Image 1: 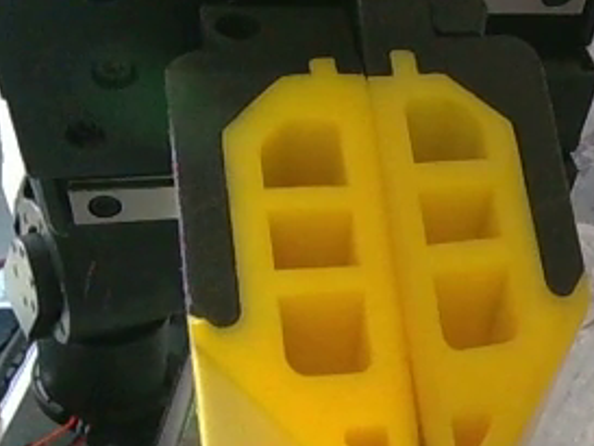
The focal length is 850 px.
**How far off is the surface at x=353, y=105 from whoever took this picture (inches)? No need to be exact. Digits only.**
4

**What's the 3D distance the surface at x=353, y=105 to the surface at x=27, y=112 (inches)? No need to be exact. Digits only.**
2

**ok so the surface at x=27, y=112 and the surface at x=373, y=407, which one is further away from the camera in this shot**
surface at x=27, y=112

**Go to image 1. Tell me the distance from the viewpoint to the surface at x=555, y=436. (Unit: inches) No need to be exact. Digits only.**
19

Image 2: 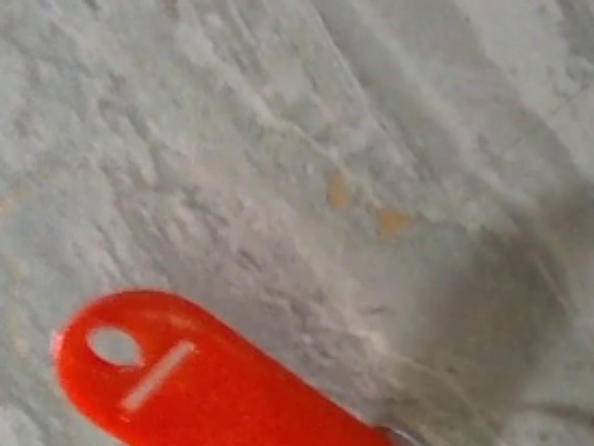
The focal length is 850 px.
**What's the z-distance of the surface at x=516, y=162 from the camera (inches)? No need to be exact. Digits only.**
4

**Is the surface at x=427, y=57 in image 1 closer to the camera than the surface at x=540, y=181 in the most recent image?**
No.

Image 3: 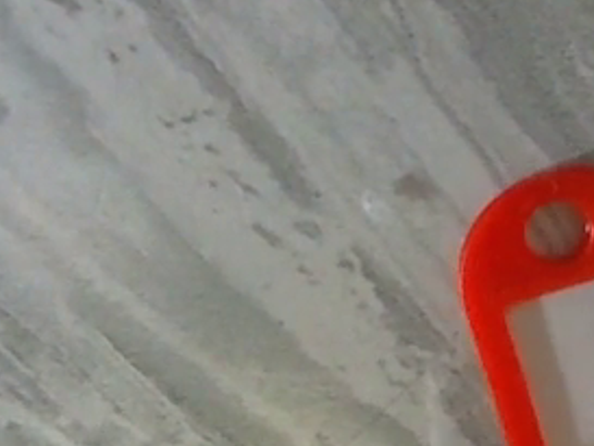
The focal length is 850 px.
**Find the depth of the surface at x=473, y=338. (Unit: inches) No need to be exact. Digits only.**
3

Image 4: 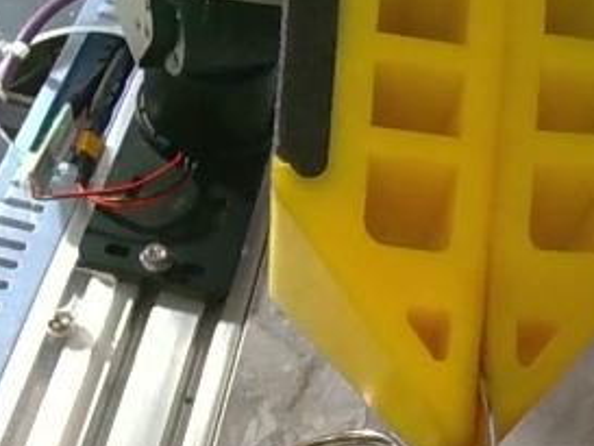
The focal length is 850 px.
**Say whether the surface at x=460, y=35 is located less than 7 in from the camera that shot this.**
Yes.

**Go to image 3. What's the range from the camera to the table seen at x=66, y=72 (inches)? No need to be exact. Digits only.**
3

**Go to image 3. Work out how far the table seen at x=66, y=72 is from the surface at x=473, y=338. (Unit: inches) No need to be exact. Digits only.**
2

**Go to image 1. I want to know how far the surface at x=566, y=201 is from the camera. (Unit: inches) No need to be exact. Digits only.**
4

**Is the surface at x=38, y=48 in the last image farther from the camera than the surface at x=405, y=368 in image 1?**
Yes.

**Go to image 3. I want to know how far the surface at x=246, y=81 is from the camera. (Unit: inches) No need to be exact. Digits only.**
3

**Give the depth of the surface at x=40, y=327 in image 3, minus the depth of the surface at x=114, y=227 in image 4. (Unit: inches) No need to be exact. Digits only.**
-13

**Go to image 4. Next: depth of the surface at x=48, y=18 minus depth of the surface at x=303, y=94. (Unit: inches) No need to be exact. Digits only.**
15

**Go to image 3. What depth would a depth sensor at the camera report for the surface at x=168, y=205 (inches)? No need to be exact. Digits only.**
3

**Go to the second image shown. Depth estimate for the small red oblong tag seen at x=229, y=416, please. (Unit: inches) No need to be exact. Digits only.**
4

